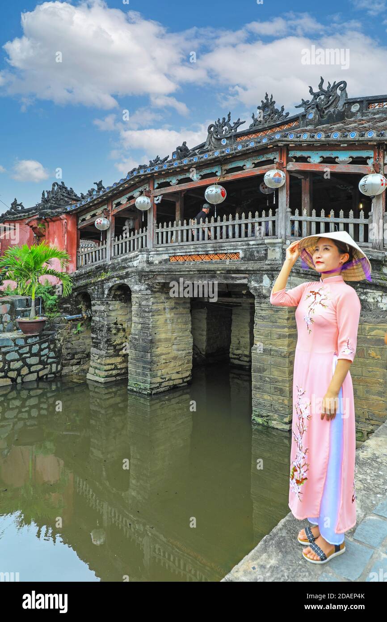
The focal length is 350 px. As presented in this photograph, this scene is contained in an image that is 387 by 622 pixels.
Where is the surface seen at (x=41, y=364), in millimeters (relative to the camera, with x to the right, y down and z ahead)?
(-4468, 1568, 10273)

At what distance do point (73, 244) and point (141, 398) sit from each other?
6.96m

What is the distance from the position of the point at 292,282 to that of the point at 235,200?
5146 millimetres

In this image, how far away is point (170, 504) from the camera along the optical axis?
16.4 ft

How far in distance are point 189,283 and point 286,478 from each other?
479 cm

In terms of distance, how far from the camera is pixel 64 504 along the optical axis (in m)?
5.17

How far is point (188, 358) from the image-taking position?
998 centimetres

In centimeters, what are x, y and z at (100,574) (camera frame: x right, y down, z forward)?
(-102, 289, 385)

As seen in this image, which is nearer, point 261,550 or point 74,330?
point 261,550

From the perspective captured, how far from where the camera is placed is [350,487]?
7.68 feet

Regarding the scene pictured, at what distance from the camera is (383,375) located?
6.32m

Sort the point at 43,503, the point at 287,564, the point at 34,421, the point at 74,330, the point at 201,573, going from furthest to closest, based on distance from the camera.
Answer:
the point at 74,330, the point at 34,421, the point at 43,503, the point at 201,573, the point at 287,564

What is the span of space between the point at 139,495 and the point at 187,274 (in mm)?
4744

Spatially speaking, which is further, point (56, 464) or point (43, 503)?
point (56, 464)

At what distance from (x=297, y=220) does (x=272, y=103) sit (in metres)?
4.47

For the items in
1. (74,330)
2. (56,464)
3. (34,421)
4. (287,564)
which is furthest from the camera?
(74,330)

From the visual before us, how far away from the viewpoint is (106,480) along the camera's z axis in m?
5.68

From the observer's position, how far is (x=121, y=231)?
48.5 feet

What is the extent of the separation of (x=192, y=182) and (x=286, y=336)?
13.9 ft

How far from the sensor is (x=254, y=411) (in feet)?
23.7

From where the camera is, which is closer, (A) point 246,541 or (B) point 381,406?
(A) point 246,541

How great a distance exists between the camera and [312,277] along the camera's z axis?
696 centimetres

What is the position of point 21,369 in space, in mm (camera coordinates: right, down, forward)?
(-4858, 1649, 9891)
